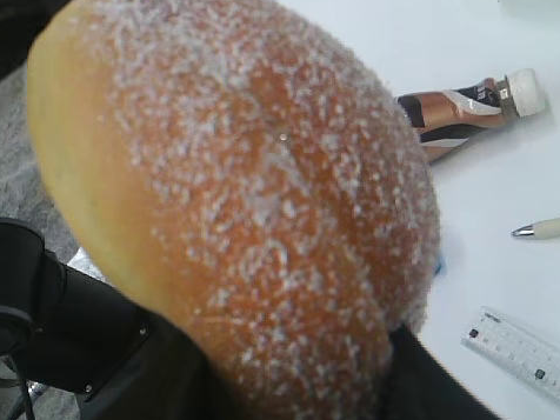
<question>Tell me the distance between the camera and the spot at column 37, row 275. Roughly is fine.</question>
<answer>461 millimeters</answer>
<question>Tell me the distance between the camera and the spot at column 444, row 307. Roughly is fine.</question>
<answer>410 millimeters</answer>
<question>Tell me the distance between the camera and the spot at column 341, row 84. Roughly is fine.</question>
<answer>97 millimeters</answer>
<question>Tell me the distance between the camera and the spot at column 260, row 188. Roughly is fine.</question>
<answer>85 millimeters</answer>
